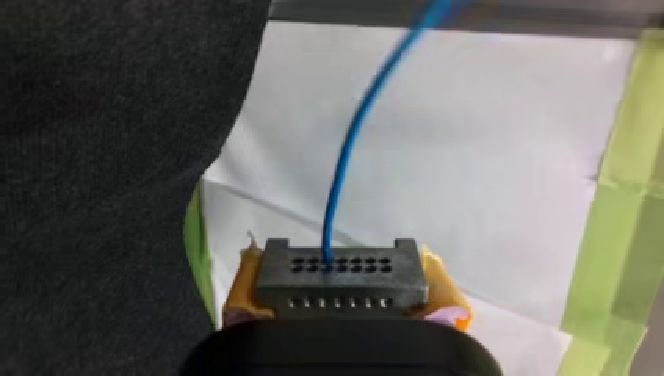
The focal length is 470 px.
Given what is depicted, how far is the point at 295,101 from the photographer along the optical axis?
41.9 cm

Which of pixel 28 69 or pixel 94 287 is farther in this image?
pixel 94 287

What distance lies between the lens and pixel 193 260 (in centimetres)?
57.7

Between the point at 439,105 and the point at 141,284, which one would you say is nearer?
the point at 439,105

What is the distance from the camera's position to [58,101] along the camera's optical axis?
1.034 ft

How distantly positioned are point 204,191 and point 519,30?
14.01 inches

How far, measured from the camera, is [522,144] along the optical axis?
1.068 feet

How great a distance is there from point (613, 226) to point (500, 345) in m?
0.137

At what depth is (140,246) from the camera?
487 millimetres

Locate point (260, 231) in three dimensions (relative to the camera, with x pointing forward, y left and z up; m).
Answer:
(0.499, 0.078, -0.032)

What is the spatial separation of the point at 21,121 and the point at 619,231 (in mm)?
396

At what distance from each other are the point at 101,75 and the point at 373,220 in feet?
0.781

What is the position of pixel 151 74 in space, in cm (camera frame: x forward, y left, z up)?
(35.7, 13.8, 9.6)

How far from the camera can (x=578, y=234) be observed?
326 millimetres

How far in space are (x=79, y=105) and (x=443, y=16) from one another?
259mm

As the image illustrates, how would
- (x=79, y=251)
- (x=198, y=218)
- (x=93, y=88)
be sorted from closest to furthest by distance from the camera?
(x=93, y=88)
(x=79, y=251)
(x=198, y=218)

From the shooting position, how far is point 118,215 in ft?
1.405

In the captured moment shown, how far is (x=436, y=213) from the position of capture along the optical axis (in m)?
0.379

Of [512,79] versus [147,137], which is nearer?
[512,79]

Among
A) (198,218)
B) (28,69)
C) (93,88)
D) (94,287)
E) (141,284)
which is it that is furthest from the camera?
(198,218)

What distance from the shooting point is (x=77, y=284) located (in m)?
0.437

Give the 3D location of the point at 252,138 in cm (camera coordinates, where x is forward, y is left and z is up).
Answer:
(46.1, 7.9, 6.1)

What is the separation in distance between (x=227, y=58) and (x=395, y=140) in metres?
0.161
